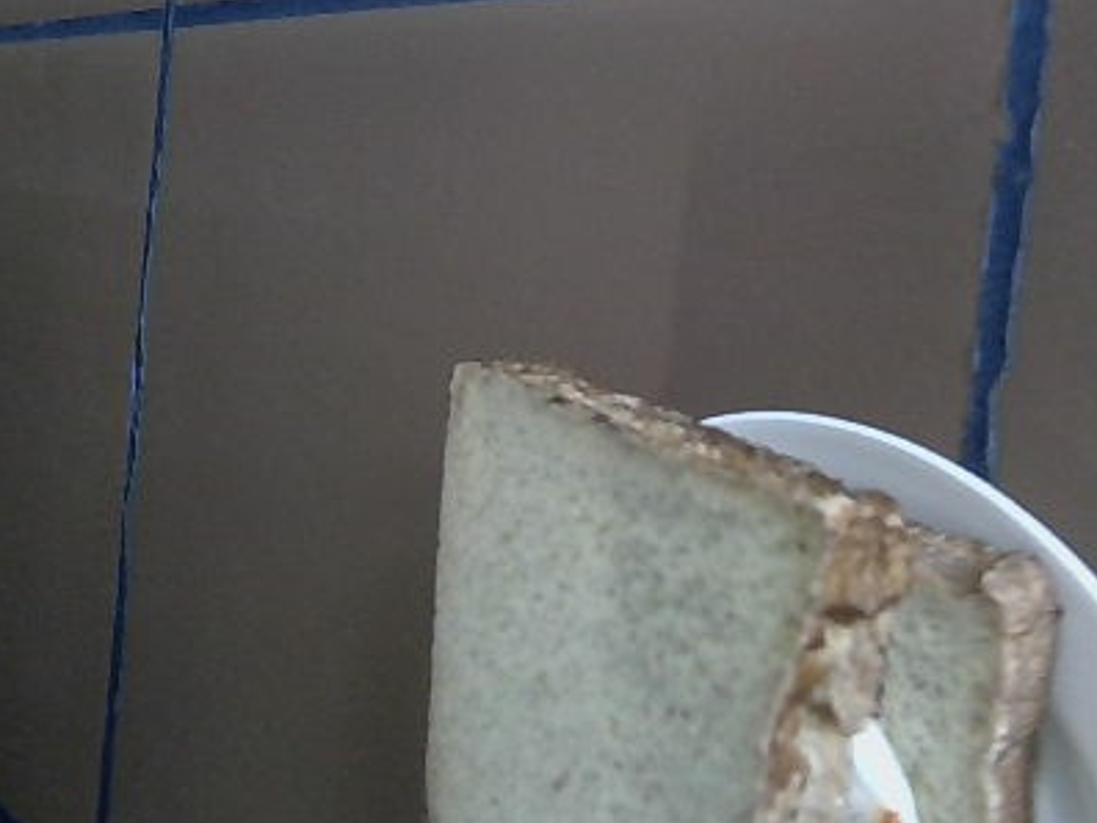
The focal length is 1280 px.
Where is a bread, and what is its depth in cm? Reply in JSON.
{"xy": [664, 606], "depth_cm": 16.9}
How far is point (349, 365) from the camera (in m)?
0.46
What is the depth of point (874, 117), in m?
0.31
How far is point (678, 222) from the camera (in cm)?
35.6
